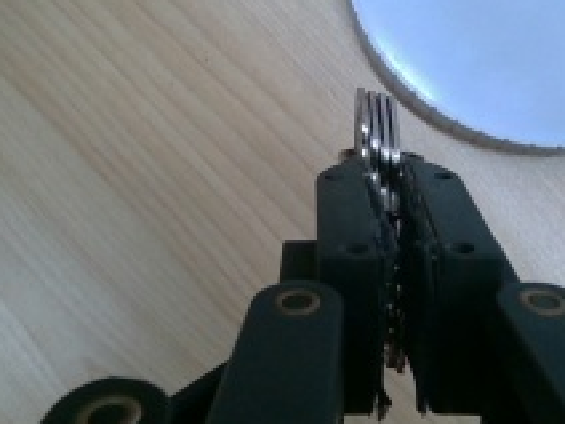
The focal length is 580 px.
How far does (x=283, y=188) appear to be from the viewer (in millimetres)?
240

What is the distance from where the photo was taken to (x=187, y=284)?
245mm

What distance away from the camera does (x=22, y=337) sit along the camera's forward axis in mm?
256

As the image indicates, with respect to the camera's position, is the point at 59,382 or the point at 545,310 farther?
the point at 59,382

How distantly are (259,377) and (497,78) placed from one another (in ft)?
0.62

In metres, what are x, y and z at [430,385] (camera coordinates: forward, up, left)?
(0.080, -0.024, -0.021)

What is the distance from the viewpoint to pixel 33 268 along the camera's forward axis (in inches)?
10.10

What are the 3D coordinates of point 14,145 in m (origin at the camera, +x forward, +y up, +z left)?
(0.261, 0.030, 0.116)

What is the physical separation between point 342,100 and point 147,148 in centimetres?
8.5

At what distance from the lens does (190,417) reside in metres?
0.06

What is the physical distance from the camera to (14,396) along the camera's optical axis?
25.5cm

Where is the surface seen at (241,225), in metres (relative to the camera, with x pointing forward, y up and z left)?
(0.242, -0.005, 0.016)

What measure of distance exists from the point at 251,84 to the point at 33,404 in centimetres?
16.0

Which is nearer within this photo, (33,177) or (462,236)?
(462,236)

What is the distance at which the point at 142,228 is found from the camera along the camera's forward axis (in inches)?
9.82

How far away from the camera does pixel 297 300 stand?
75 millimetres

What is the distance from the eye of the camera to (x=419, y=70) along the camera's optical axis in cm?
22.1

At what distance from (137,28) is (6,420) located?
17.3cm

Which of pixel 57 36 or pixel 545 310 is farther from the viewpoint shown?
pixel 57 36

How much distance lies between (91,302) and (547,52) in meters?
0.21

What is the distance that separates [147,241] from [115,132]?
0.05 metres
